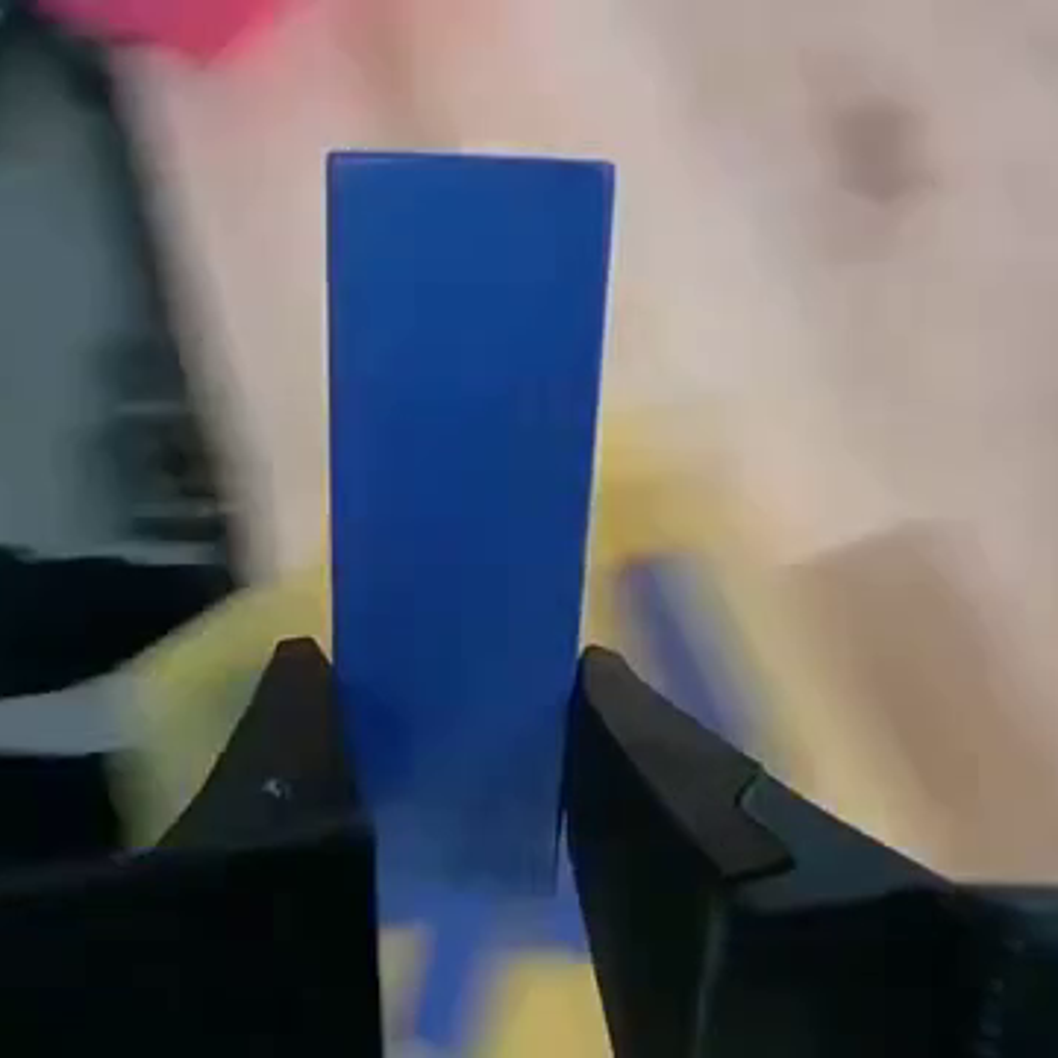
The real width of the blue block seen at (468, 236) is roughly 23 mm.
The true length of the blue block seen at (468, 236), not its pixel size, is 68 mm.
